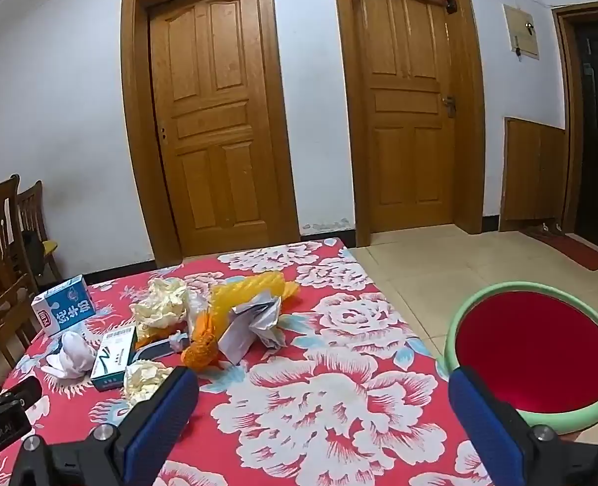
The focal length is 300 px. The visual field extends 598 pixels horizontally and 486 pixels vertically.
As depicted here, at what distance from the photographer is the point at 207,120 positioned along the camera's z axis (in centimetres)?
185.8

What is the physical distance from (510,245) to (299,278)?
195.6 centimetres

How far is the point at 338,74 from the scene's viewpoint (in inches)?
62.38

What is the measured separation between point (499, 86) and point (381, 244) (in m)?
1.49

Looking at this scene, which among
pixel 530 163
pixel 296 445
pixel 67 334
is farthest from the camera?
pixel 530 163

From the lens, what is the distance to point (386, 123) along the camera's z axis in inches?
75.21

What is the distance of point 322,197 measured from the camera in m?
1.85

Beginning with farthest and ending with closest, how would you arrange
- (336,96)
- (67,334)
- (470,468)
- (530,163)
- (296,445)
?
(530,163) > (336,96) > (67,334) > (296,445) > (470,468)

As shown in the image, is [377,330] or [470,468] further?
[377,330]

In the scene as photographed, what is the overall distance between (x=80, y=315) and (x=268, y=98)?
1549 mm

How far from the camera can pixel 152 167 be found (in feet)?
6.02

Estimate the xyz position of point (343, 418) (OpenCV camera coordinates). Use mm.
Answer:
(33, 132, 199)

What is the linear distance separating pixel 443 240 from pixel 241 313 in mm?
1960

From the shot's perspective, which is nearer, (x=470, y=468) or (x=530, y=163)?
(x=470, y=468)

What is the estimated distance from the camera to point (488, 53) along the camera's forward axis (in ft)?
4.96

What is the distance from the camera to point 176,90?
1.77 metres

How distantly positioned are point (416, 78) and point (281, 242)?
60.25 inches

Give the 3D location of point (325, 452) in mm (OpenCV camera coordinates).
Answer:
(16, 144, 173)

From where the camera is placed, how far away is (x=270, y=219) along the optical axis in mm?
2073

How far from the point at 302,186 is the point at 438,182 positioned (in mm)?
1069

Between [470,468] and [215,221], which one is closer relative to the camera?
[470,468]

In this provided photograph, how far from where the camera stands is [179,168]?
6.482 feet

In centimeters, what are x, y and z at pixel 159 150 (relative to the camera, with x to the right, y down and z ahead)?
(-98.6, -67.4, 192.7)
